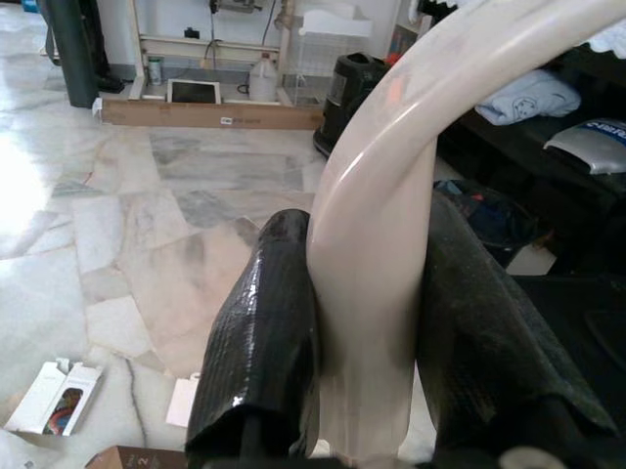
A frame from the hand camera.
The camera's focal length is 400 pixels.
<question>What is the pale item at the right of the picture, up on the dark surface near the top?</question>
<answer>It is a folded white cloth that looks like a towel.</answer>
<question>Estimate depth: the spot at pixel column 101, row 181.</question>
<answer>128 cm, roughly.</answer>
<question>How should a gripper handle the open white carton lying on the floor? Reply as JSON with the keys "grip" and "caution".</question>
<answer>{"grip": "pinch gently across its sides", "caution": "keep it level so the contents don't slide out of the open end"}</answer>
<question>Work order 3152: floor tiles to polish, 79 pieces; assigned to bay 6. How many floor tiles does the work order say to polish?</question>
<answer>79 pieces</answer>
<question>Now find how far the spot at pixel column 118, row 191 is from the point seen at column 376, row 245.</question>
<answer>Just about 135 cm.</answer>
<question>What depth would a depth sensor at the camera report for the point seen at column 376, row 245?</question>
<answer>About 6 cm from the camera.</answer>
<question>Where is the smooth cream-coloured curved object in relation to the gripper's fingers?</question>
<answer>It is between the two black fingers of the gripper.</answer>
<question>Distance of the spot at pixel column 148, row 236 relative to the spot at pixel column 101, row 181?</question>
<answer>My estimate is 34 cm.</answer>
